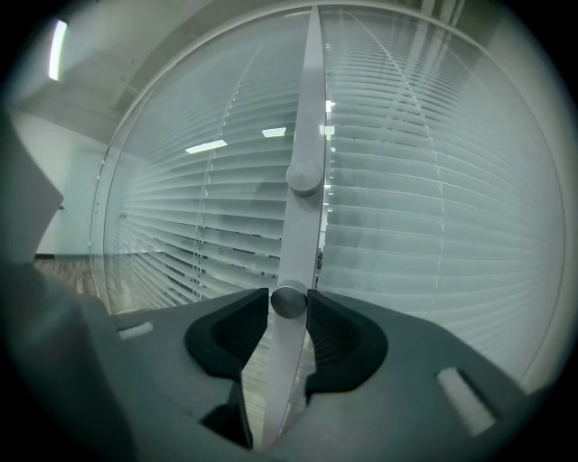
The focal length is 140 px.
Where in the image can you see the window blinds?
[433,207]

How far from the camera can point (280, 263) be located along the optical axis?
0.128 metres

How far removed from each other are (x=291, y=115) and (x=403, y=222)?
199 millimetres

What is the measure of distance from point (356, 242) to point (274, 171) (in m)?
0.127

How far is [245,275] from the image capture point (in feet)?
0.556

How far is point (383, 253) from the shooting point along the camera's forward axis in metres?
0.126

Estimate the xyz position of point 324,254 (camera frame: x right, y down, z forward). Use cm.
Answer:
(3.7, 2.8, 14.1)

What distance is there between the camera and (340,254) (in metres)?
0.138

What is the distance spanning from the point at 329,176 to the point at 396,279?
13.5cm

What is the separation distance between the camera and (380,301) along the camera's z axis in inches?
4.82

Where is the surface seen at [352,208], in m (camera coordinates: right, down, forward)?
(0.066, -0.020, 0.136)

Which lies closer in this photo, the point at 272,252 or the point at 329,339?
the point at 329,339

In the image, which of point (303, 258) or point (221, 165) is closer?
point (303, 258)

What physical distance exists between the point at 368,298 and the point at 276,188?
0.165 meters

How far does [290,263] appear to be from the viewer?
0.123m

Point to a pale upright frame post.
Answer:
(311,81)

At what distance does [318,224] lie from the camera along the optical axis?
119 millimetres

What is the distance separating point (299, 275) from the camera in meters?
0.123

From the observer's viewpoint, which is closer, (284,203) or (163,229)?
(284,203)
